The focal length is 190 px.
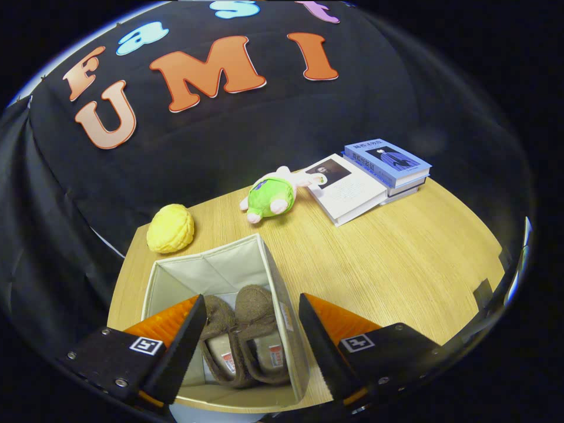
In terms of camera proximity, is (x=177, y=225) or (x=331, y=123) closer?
(x=177, y=225)

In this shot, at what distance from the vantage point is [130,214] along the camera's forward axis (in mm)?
727

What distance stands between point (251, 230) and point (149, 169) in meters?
0.526

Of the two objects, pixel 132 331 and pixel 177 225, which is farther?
pixel 177 225

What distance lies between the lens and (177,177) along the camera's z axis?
68.6 centimetres

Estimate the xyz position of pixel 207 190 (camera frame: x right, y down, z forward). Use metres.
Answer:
(-0.310, -0.103, 0.757)

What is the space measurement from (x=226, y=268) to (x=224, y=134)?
1.856 feet

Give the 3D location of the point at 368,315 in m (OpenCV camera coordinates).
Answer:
(0.162, 0.203, 0.268)

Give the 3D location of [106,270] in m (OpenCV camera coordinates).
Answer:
(-0.863, 0.336, 0.614)

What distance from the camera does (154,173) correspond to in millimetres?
646

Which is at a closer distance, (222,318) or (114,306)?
(222,318)

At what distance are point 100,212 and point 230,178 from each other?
0.742 metres

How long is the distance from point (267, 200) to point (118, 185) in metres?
0.709

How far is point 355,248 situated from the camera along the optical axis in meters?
0.403

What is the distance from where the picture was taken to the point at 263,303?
0.287 metres

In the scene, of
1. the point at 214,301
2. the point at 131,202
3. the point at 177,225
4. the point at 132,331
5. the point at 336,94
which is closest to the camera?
the point at 132,331

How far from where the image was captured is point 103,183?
23.20 inches

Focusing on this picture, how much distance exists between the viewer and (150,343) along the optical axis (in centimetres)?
5.3

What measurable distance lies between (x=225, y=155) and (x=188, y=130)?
0.596ft

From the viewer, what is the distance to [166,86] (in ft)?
1.453

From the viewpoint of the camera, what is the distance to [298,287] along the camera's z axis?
0.350 metres

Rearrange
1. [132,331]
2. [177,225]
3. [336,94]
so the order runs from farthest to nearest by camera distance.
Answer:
[336,94] → [177,225] → [132,331]

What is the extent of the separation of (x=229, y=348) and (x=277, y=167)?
714 mm
